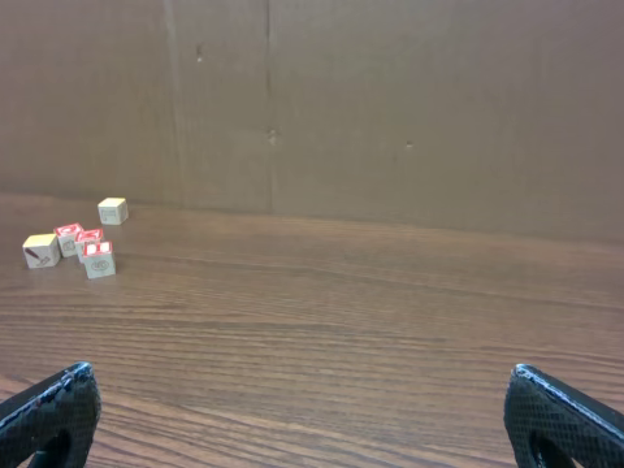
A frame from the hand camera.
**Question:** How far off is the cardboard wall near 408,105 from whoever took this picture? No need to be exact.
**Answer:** 55 centimeters

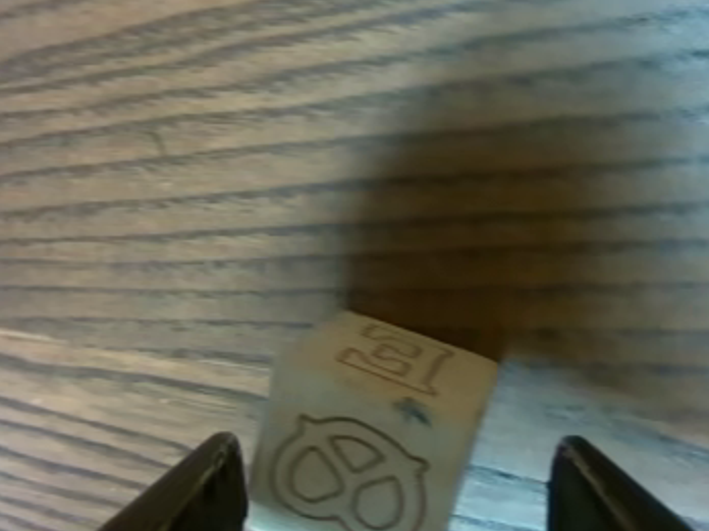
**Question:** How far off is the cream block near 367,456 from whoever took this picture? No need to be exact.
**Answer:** 9 centimeters

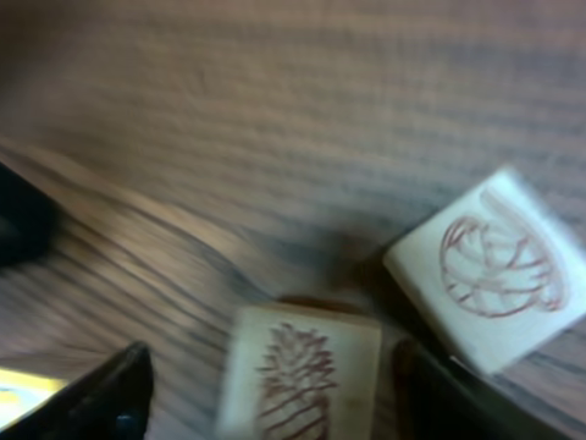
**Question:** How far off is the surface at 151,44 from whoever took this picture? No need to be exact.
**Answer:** 14 centimeters

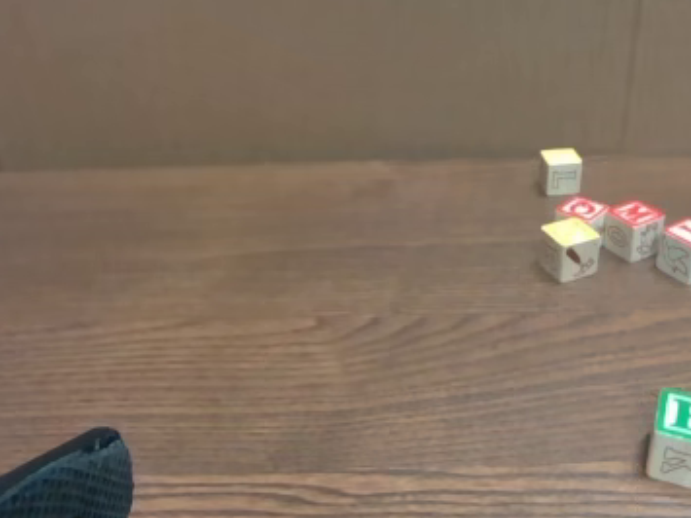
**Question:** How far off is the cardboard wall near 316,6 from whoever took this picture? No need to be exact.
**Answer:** 57 centimeters

